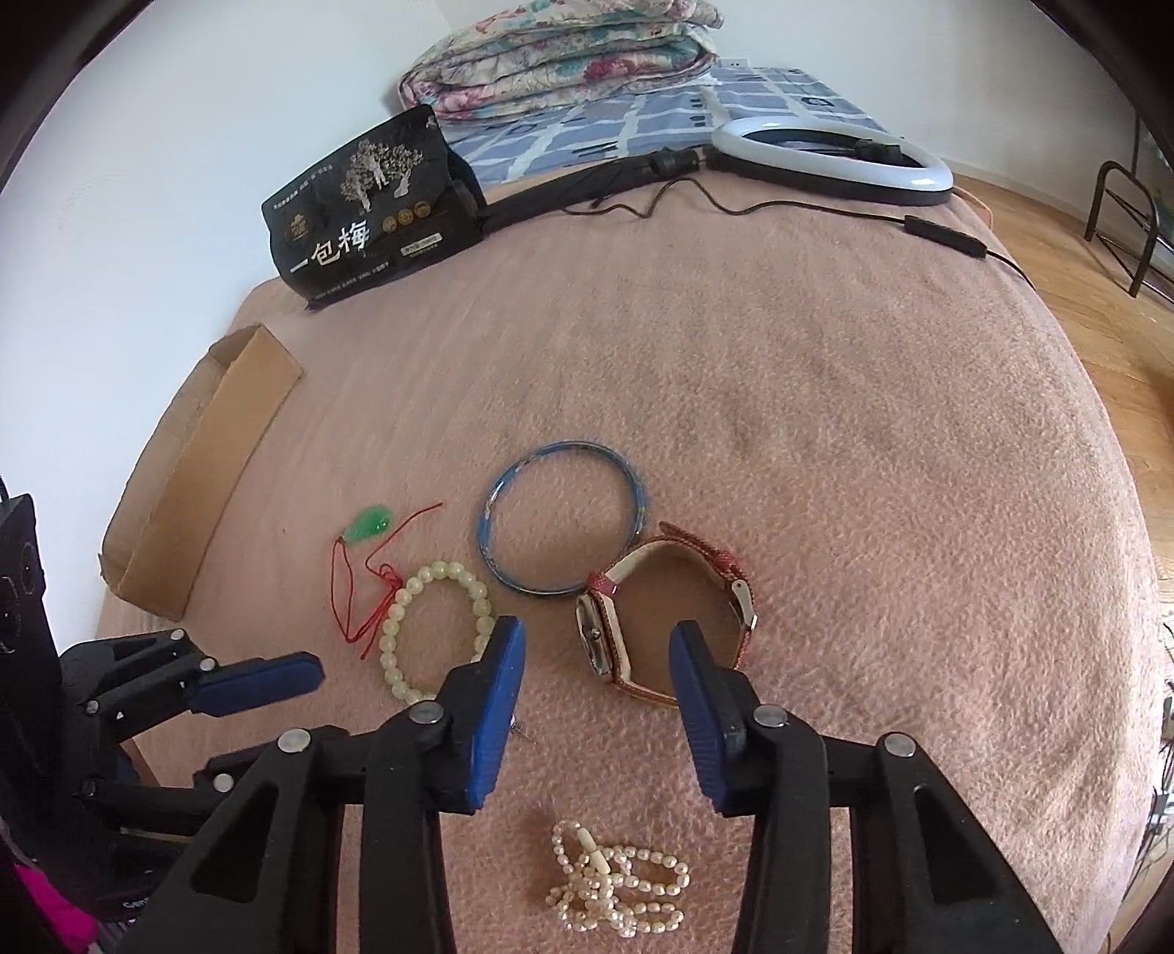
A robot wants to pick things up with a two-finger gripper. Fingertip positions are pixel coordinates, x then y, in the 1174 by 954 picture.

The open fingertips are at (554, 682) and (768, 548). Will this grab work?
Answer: Yes

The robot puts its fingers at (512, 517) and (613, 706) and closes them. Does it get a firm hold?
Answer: No

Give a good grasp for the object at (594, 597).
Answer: [[561, 667], [767, 567]]

